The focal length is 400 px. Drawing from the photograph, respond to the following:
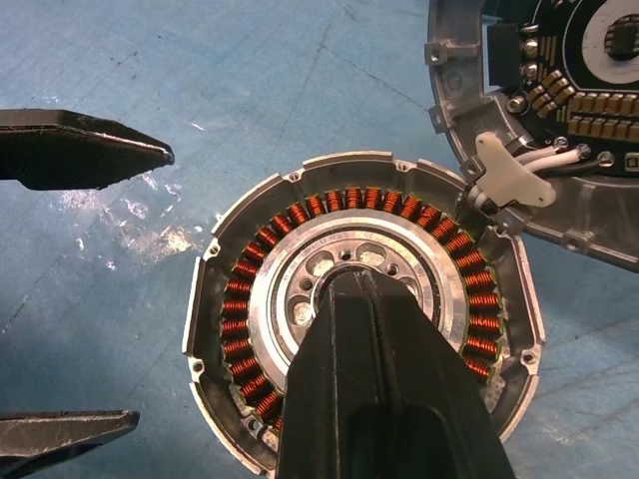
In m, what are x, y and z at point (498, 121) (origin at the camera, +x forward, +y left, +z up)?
(0.103, -0.050, 0.031)

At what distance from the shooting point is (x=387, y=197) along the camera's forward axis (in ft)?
0.424

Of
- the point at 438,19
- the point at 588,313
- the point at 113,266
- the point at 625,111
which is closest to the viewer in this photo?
the point at 625,111

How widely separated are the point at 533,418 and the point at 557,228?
0.061m

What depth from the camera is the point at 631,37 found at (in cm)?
7.6

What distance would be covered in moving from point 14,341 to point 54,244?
4.4 cm

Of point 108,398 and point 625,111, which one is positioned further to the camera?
point 108,398

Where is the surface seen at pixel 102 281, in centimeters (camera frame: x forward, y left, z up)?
(16.4, 8.8, -1.8)

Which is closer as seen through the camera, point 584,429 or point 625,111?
point 625,111

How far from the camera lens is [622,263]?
0.088 meters

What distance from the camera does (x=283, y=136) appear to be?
18.4 cm

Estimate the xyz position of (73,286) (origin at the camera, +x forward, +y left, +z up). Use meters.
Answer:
(0.165, 0.101, -0.021)

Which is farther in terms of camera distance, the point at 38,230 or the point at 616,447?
the point at 38,230

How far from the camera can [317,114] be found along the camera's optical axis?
187 millimetres

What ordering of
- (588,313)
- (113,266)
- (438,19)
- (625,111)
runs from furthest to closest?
(113,266) > (588,313) > (438,19) > (625,111)

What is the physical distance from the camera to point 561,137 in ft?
0.310

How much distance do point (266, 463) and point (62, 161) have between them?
10.8 cm

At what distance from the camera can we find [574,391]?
0.390 feet

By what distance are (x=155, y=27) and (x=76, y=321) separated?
181 mm

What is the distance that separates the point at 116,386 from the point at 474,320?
0.126m

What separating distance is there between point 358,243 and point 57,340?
0.127 meters

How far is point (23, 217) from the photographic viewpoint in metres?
0.185

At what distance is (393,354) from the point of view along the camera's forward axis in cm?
6.5
